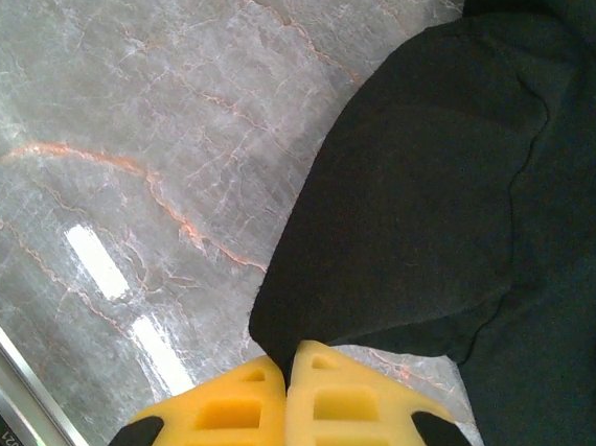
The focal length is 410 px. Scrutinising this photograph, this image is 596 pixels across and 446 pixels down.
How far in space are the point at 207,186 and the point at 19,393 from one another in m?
0.165

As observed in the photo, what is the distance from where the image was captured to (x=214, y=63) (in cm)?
22.9

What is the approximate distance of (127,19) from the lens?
8.67 inches

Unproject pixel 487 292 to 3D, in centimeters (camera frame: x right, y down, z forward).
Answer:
(11.3, 4.1, 24.8)

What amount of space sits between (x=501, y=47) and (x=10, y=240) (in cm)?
29.5

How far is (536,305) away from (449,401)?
0.270ft

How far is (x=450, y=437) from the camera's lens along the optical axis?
62mm

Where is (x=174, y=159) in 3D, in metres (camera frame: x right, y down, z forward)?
(-0.071, -0.036, 0.232)

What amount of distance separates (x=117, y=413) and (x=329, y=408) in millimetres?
219

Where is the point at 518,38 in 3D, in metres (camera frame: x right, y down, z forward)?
(0.122, -0.103, 0.230)

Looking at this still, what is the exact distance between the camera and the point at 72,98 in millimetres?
221

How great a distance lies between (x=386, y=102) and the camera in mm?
220

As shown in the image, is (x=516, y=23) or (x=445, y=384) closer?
(x=516, y=23)

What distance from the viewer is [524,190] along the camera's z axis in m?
0.247

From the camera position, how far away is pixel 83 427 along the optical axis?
24.2cm

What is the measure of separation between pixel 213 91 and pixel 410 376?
0.696 ft

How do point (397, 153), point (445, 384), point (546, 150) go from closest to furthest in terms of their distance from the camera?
point (397, 153), point (546, 150), point (445, 384)

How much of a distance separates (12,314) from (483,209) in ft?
0.920

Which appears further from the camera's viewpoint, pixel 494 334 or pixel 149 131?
pixel 494 334

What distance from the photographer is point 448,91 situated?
22.8 cm

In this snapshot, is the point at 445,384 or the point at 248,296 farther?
the point at 445,384

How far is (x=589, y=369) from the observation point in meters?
0.264

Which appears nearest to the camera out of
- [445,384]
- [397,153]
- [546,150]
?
[397,153]
